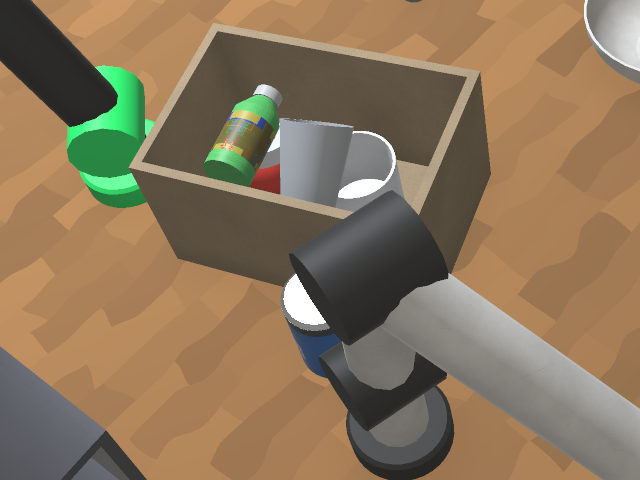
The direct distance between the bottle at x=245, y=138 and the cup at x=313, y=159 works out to 9 cm.
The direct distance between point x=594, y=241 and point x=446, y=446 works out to 28 cm.
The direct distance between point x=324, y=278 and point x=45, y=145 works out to 75 cm.
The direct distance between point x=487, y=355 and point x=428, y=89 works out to 43 cm.
